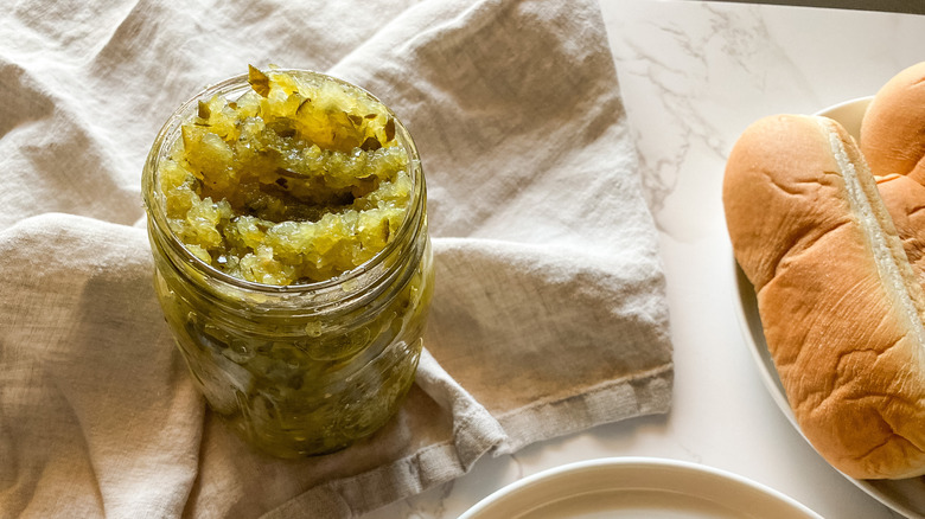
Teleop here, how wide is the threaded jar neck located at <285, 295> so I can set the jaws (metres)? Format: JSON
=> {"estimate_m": 0.085}
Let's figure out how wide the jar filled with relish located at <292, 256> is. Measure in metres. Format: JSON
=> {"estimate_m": 0.085}
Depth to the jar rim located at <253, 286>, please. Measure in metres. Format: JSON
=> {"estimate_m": 0.434}
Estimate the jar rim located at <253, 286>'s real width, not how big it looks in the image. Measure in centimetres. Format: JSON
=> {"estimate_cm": 8.7}
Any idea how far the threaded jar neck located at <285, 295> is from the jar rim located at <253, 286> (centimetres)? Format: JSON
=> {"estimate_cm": 1.0}
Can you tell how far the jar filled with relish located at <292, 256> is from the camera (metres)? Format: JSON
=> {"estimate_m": 0.442}
